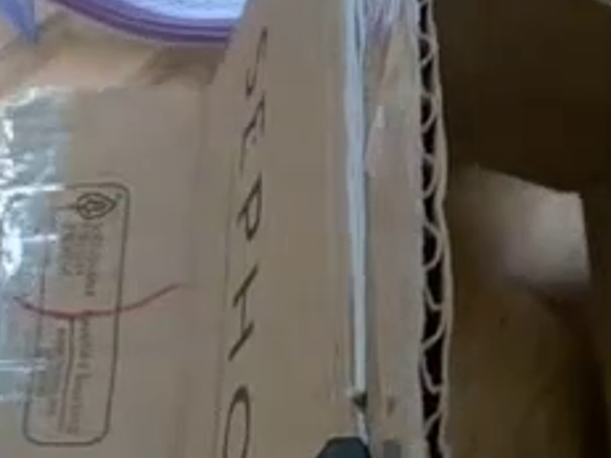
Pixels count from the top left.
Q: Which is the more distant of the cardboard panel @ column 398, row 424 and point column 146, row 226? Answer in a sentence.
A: Of the cardboard panel @ column 398, row 424 and point column 146, row 226, the one with the larger depth is point column 146, row 226.
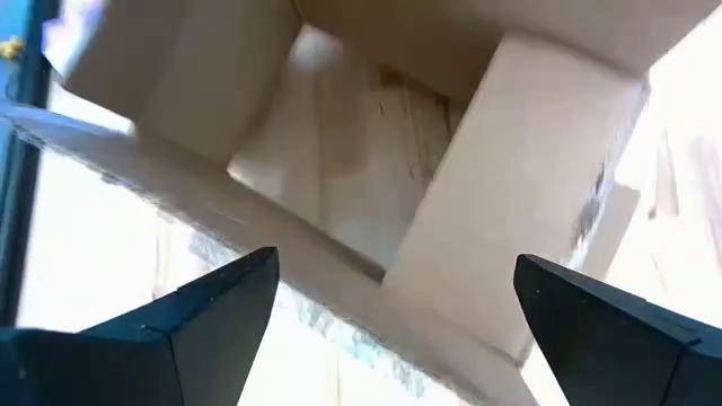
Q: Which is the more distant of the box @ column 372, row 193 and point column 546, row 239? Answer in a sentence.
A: Of the box @ column 372, row 193 and point column 546, row 239, the one with the larger depth is the box @ column 372, row 193.
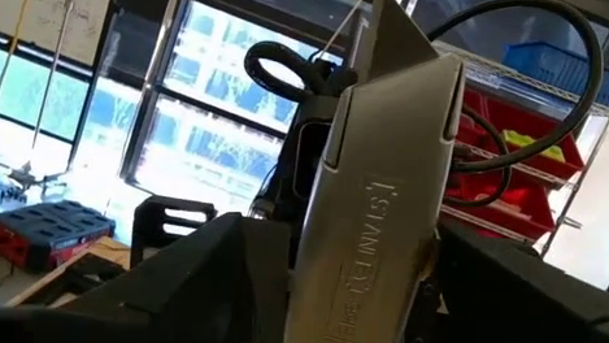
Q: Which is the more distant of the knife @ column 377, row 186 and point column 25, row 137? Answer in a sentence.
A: Of the knife @ column 377, row 186 and point column 25, row 137, the one with the larger depth is point column 25, row 137.
